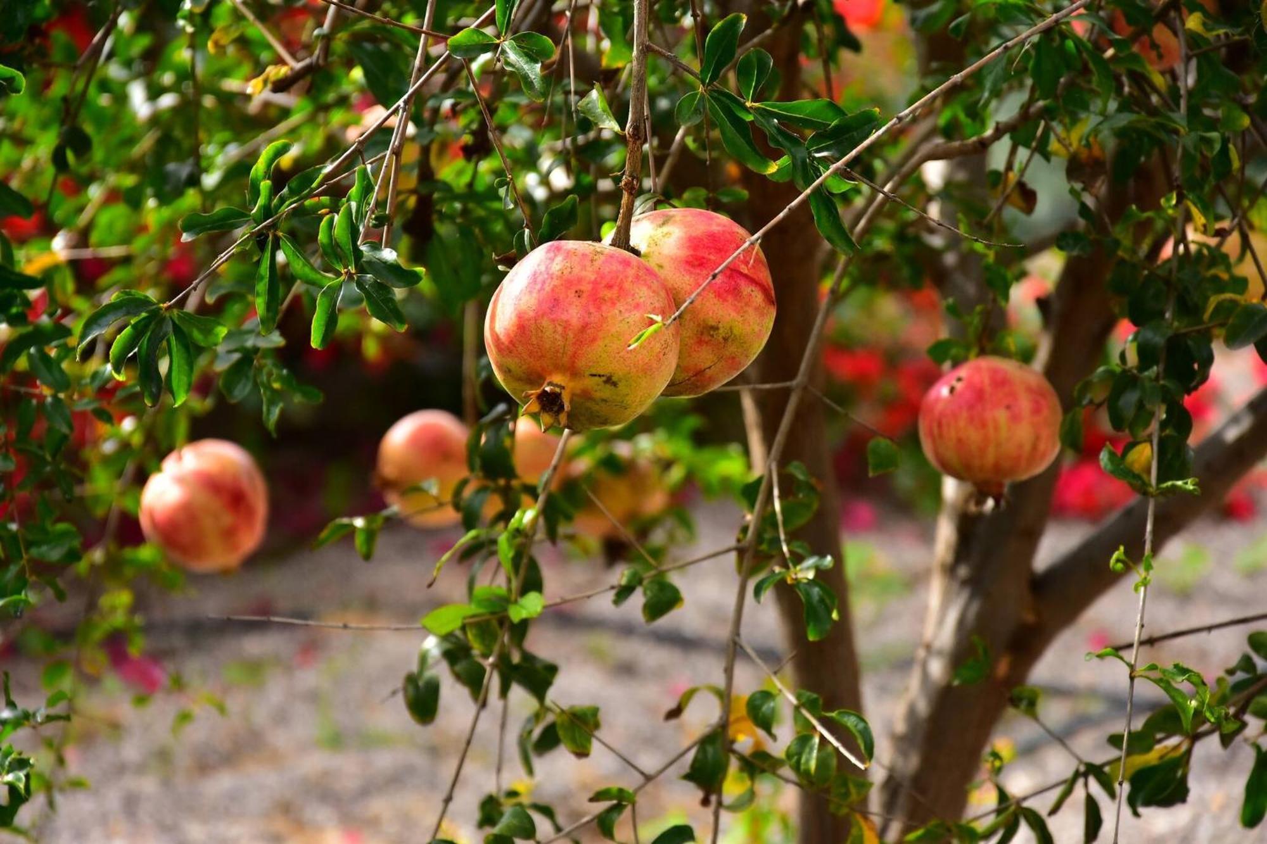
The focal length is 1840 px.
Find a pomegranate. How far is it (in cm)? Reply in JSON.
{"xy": [580, 335], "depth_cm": 83.2}
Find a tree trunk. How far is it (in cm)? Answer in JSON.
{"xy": [806, 444], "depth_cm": 149.1}
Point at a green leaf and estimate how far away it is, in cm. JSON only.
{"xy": [267, 287], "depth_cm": 90.8}
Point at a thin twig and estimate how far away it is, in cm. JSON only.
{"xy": [499, 150], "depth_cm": 89.3}
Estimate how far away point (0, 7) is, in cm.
109.6
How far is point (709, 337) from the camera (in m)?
0.90
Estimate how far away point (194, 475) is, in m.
1.58
